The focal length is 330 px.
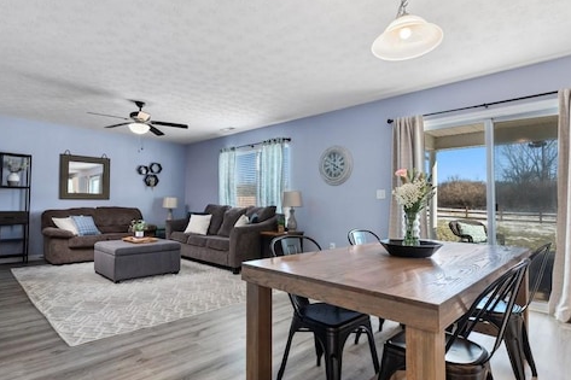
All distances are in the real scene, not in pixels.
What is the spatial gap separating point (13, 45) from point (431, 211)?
15.1 feet

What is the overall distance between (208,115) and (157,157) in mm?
2850

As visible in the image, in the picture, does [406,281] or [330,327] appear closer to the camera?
[406,281]

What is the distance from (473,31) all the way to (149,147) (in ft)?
21.6

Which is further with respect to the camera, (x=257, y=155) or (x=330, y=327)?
(x=257, y=155)

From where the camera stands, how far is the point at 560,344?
2.44 meters

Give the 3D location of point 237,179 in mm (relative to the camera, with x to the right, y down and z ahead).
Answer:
(-959, -195, 6697)

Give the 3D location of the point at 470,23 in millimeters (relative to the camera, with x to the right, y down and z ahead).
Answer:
(1436, -1283, 2692)

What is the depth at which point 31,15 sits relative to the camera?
8.55ft

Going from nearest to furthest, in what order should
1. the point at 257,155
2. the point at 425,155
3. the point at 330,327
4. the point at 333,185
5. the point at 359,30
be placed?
the point at 330,327
the point at 359,30
the point at 425,155
the point at 333,185
the point at 257,155

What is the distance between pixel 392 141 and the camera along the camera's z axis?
4288 millimetres

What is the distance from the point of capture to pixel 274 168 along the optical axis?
5.88 meters

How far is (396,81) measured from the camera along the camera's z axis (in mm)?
3931

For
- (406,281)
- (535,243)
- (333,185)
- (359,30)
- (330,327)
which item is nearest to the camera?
(406,281)

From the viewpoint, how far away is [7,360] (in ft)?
7.05

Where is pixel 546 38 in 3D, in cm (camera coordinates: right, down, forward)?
(219, -126, 289)

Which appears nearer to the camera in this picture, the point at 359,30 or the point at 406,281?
the point at 406,281

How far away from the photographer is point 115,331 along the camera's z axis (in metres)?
2.65

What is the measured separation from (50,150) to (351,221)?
18.2 feet

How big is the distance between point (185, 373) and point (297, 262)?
1.07 metres

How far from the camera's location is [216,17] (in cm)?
263

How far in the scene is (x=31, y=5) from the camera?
2484 mm

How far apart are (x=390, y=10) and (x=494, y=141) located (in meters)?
2.06
